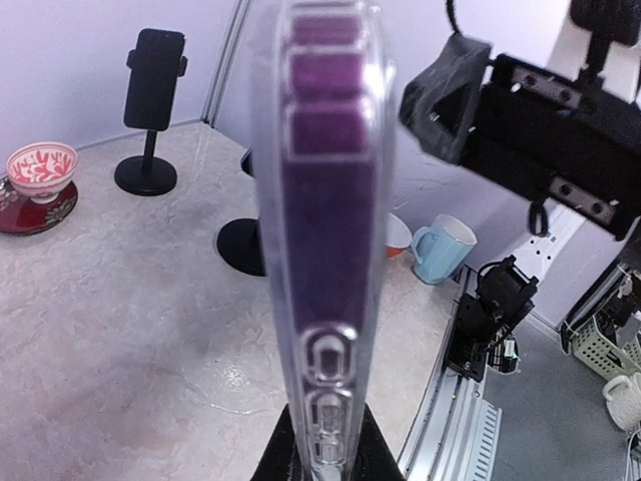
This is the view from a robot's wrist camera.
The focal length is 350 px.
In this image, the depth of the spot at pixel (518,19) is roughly 19.3 inches.
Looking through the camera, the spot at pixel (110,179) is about 20.3 inches away.
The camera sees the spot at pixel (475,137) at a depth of 6.4 inches.
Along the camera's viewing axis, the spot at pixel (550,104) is 5.4 inches out.
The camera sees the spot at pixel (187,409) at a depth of 11.8 inches.
